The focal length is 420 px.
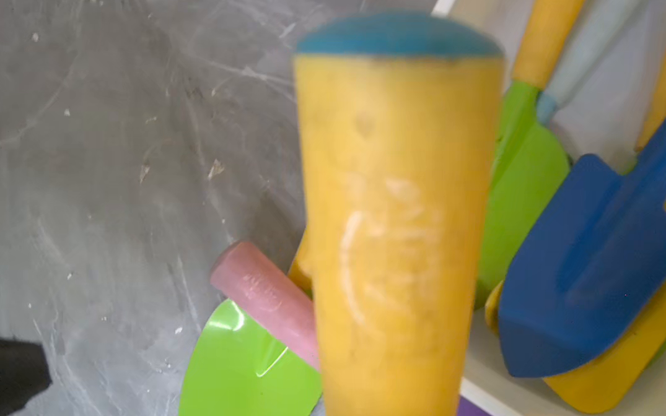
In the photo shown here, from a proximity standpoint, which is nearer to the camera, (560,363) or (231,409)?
(560,363)

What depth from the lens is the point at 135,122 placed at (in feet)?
0.871

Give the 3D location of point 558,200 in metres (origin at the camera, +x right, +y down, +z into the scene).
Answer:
(0.103, -0.003, 0.182)

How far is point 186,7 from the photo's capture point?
0.887 ft

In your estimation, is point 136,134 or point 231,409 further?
point 136,134

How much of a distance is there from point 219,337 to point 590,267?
0.625 feet

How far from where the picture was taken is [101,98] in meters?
0.273

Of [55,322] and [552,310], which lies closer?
[552,310]

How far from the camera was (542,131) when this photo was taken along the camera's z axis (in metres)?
0.197

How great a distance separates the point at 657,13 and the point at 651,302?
13.6cm

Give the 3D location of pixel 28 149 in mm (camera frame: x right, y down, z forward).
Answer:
(-182, -30, 278)

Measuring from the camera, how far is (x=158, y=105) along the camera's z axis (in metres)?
0.264

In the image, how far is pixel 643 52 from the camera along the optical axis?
20.7 centimetres

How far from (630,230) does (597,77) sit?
3.13 inches

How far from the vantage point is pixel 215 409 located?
22.5cm

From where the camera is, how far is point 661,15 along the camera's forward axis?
207 mm

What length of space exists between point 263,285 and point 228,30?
0.145m

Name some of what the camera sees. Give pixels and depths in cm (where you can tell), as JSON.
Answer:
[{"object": "table", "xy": [94, 151], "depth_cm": 26.9}, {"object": "toy shovel", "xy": [393, 278]}]
